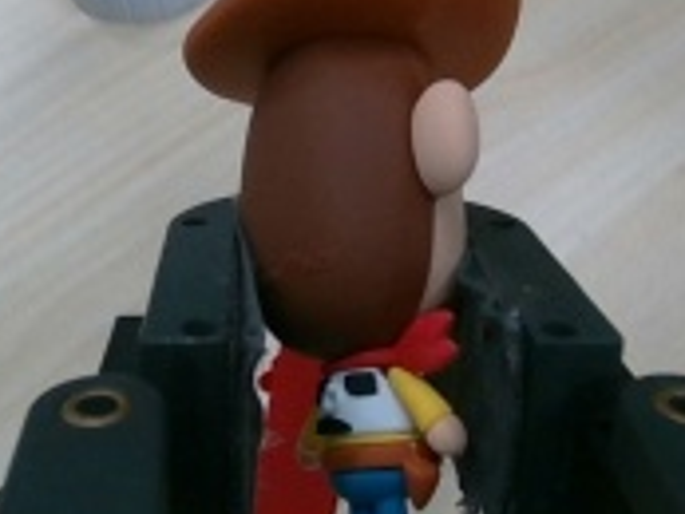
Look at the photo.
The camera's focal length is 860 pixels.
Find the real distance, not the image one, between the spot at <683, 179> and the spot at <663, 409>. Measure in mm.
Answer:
195 millimeters or so.
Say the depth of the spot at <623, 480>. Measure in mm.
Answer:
Estimated at 72 millimeters.
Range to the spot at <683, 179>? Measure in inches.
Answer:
It's 9.9 inches away.
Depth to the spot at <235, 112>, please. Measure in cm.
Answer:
27.0 centimeters or so.
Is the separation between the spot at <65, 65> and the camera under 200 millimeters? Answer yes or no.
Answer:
No
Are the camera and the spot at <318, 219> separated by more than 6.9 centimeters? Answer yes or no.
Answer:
Yes
